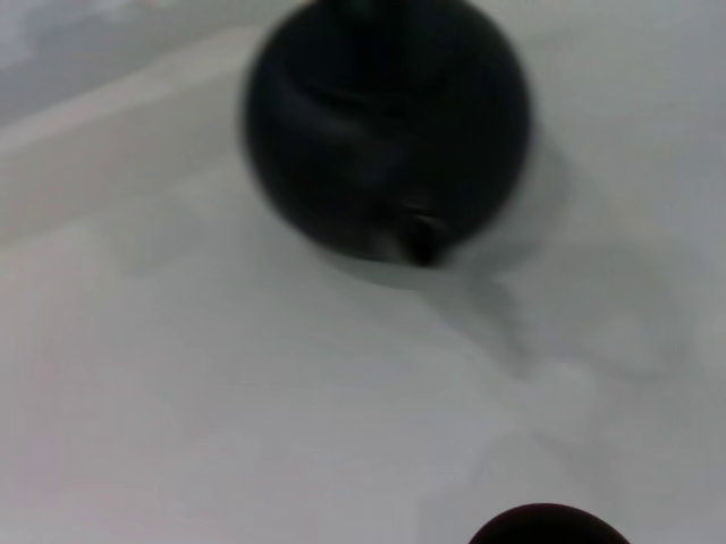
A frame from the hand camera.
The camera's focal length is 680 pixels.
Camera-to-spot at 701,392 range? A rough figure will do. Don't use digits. Two hundred seventy millimetres.
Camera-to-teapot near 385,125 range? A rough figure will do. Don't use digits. Two hundred sixty-nine millimetres.
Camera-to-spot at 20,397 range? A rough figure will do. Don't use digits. Three hundred five millimetres.
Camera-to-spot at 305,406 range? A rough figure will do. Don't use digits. Two hundred eighty-six millimetres.
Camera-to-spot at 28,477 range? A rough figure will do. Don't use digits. Two hundred eighty-three millimetres.
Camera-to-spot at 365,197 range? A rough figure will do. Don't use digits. Two hundred seventy-two millimetres.
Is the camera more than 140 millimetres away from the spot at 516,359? Yes.
